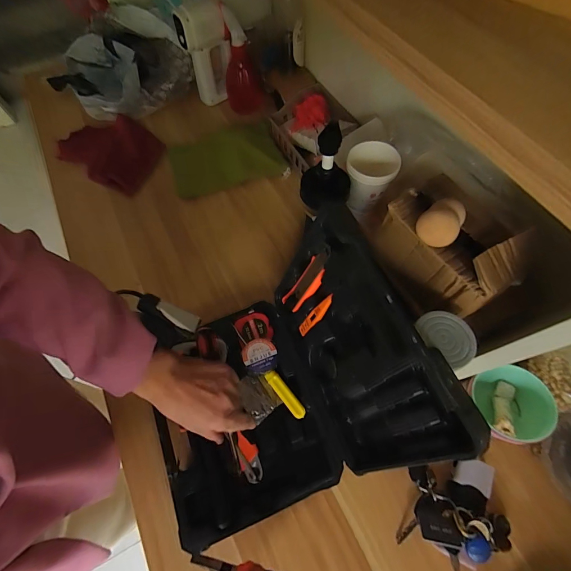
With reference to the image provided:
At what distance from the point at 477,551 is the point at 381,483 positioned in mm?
118

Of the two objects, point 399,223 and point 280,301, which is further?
point 280,301

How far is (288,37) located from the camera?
62.0cm

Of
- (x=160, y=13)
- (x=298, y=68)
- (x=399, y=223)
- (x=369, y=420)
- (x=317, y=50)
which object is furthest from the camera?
(x=160, y=13)

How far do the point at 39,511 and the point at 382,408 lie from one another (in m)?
0.402

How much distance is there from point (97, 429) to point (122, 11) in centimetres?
94.7

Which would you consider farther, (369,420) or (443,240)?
(369,420)

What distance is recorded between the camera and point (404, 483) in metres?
0.418

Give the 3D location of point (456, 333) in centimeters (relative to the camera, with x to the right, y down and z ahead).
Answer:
(17.1, 4.8, 31.6)

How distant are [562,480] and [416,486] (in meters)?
0.169

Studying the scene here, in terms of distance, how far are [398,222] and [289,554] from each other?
0.433 metres

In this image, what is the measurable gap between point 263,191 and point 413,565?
24.76 inches

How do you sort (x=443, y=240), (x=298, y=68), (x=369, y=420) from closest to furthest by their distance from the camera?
(x=443, y=240) → (x=369, y=420) → (x=298, y=68)

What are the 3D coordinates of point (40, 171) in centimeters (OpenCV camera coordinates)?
(-144.3, -66.9, 185.3)

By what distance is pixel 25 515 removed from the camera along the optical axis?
1.115ft

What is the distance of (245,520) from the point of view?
1.287 feet

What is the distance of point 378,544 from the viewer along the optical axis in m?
0.400

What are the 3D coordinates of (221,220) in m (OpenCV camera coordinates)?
(-0.127, -0.130, 0.626)

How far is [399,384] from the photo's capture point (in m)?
0.312

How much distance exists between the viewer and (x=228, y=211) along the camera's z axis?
0.629m

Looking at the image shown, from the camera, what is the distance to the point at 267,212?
2.053 feet

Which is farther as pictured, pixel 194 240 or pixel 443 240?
pixel 194 240

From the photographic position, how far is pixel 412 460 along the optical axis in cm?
30.5
